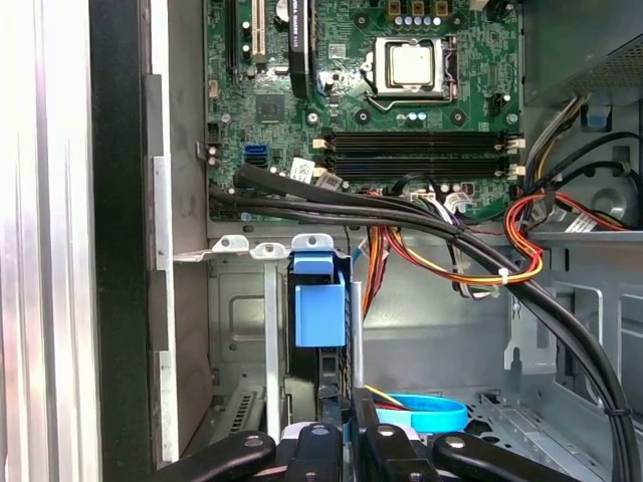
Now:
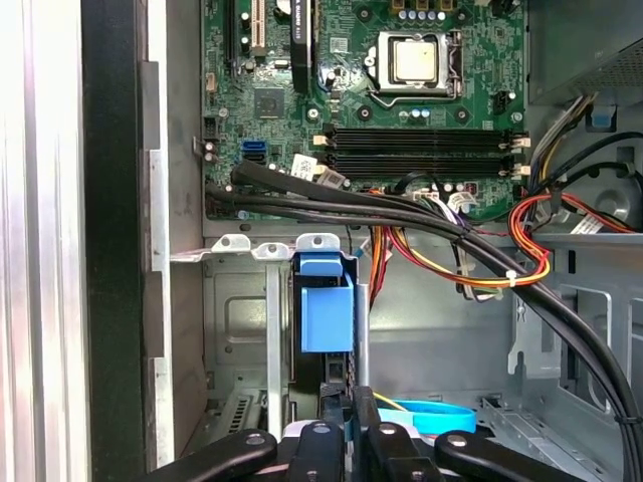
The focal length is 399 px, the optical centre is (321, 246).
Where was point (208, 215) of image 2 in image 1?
[212, 217]
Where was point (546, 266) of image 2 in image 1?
[538, 264]
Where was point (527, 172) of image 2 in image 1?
[523, 172]
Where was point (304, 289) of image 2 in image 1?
[298, 287]
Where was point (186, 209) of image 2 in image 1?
[190, 211]
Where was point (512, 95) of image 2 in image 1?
[507, 97]
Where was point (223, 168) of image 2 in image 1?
[226, 171]
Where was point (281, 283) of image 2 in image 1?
[279, 282]
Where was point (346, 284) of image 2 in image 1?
[338, 282]
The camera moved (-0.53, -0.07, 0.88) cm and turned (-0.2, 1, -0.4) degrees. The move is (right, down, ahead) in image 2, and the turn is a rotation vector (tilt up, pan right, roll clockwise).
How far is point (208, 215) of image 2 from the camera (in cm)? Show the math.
Same point in image 1: (212, 217)
Lens distortion: small
With the camera's turn undone = (212, 217) rotated by (0.2, -1, 0.4) degrees = (205, 215)
Parallax in x = 205 - 208 = -3 px, too small to triangulate
Depth by eye ≈ 28.9 cm
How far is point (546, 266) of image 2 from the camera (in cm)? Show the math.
Same point in image 1: (538, 264)
Lens distortion: small
With the camera's turn undone = (538, 264) rotated by (0.2, -1, 0.4) degrees = (529, 264)
Parallax in x = 529 - 546 = -17 px
Pixels from centre = 529 - 321 = 208 px
Depth = (focal length × move right - pixels from centre × move ahead) / parallax = (399 × (-0.53) - 208 × 0.88) / (-17) = (-211.47 - 183.04) / (-17) = -394.51 / (-17) = 23.2 cm
